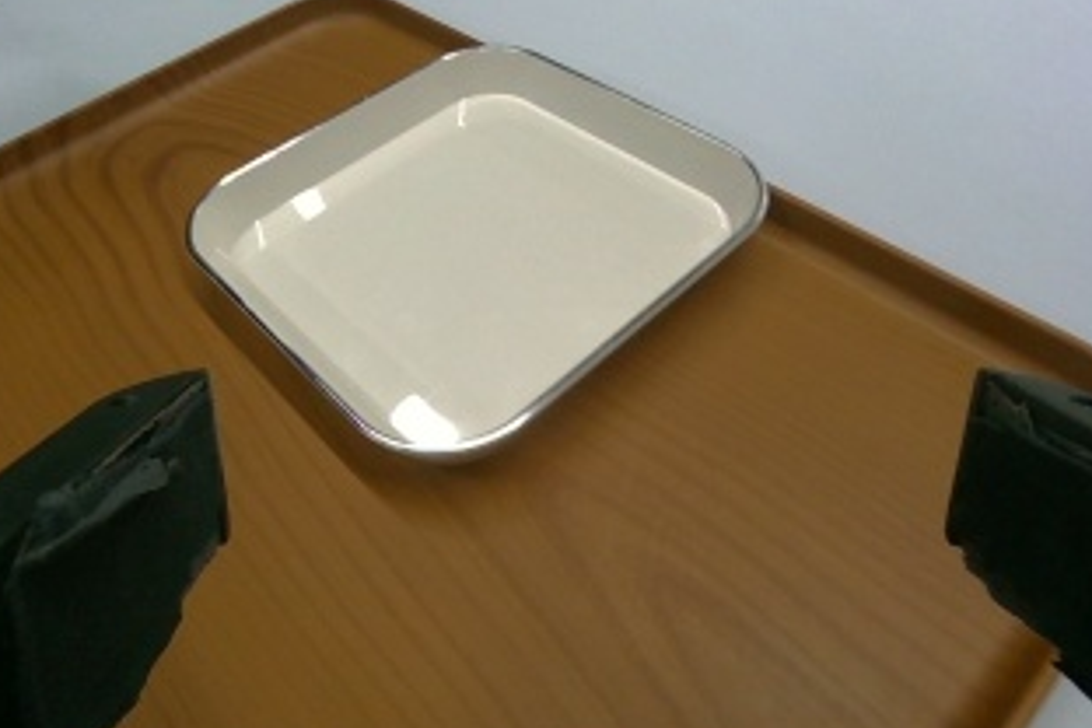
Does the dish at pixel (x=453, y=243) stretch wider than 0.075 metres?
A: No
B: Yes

B

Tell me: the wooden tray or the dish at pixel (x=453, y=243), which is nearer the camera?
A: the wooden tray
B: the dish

A

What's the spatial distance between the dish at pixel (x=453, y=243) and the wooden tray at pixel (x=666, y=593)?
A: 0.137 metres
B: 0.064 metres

A

